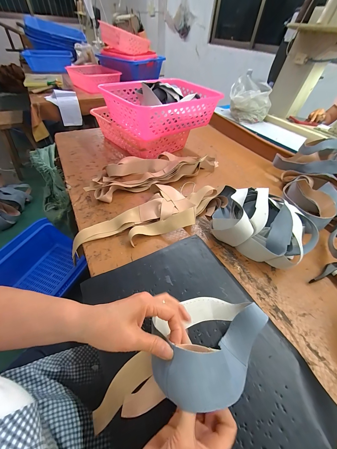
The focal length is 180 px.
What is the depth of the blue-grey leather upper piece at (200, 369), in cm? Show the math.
Opposite edges: (223, 300), (184, 411)
Physical span: about 18.3 cm
Span in the image = sqrt((223 - 184)^2 + (411 - 300)^2) = 118 px
Distance from the camera = focal length * physical span / span in the image = 180 * 18.3 / 118 = 27.9 cm
